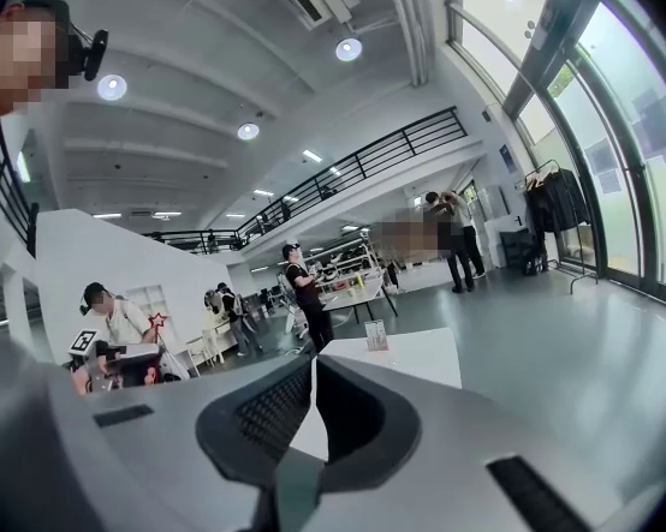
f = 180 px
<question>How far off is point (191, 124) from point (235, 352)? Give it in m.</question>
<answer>6.09 m</answer>
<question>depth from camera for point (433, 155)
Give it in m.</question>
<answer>3.24 m</answer>
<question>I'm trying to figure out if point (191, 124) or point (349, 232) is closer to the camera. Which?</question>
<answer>point (191, 124)</answer>
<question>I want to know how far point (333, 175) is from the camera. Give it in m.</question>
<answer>4.59 m</answer>
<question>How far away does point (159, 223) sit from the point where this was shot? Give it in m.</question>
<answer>4.98 m</answer>
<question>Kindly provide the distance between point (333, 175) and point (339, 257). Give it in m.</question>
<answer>2.21 m</answer>
